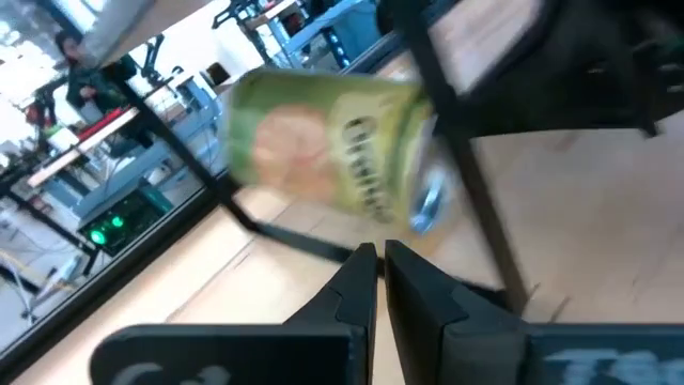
the can at x=331, y=148 depth value (centimetres)	14.1
distance the can at x=331, y=148 to the surface at x=535, y=310 (centimetres)	9.5
est. distance the surface at x=372, y=262 to the surface at x=49, y=204 (centimetres)	319.3
the surface at x=375, y=154 camera depth (centimetres)	13.2
farther from viewpoint the surface at x=515, y=77 vs the surface at x=535, y=310	surface at x=515, y=77
the surface at x=372, y=262 camera distance (centimetres)	8.8
